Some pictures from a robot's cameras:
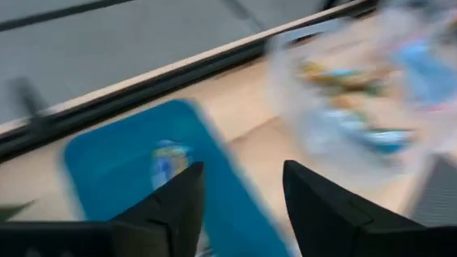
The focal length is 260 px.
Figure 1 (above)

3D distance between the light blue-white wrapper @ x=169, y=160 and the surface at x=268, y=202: 12 cm
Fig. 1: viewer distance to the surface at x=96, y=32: 151 cm
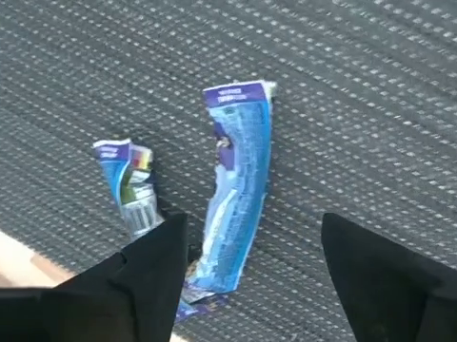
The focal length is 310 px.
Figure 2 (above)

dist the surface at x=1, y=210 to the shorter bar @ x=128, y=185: 13 cm
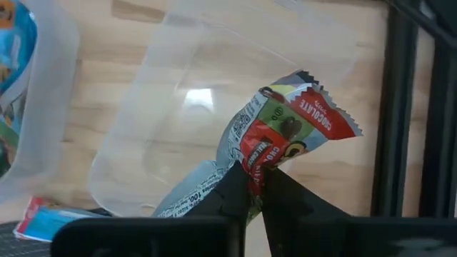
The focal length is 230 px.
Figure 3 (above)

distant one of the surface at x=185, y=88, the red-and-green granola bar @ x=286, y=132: the surface at x=185, y=88
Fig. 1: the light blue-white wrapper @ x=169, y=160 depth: 28 cm
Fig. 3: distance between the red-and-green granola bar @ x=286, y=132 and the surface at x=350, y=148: 19 cm
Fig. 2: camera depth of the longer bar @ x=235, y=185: 16 cm
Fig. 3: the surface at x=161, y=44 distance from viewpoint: 25 cm
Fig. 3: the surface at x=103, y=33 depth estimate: 24 cm
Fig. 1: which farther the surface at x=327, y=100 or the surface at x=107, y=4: the surface at x=107, y=4
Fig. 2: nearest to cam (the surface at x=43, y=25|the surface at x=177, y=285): the surface at x=177, y=285
